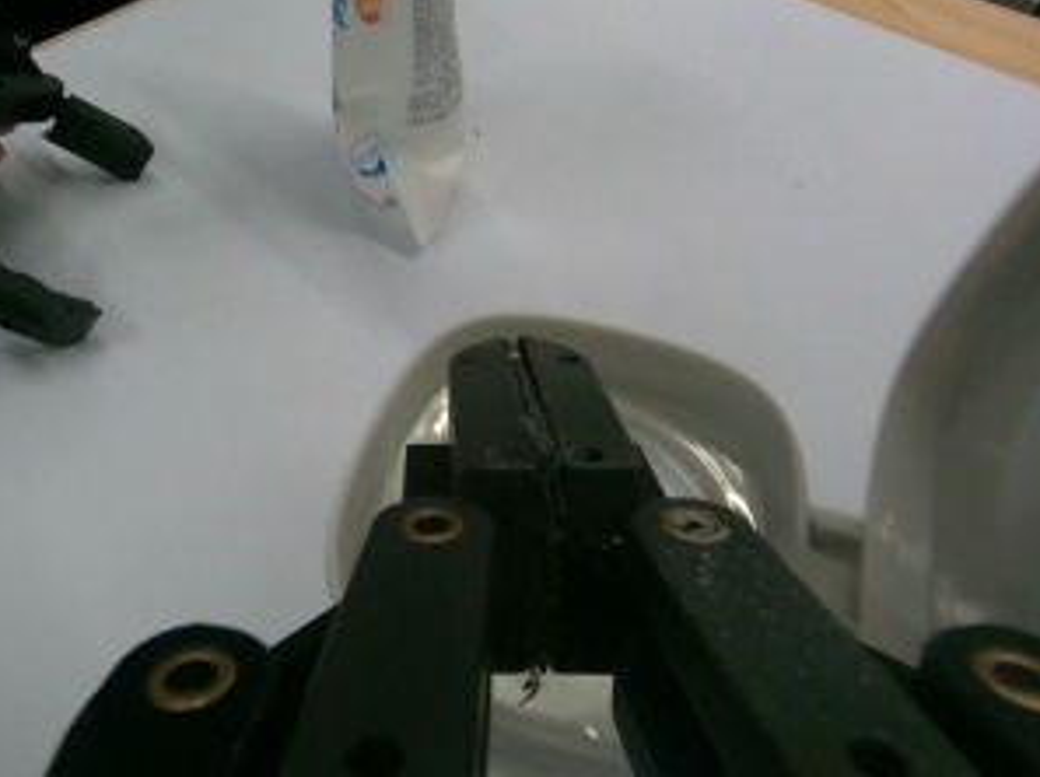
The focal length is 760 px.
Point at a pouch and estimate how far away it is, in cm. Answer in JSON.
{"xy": [393, 78], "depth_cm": 24.8}
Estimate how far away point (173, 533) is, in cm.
24.2
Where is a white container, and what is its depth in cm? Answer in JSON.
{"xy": [684, 446], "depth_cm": 24.9}
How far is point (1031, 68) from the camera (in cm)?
38.6
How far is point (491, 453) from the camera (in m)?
0.081
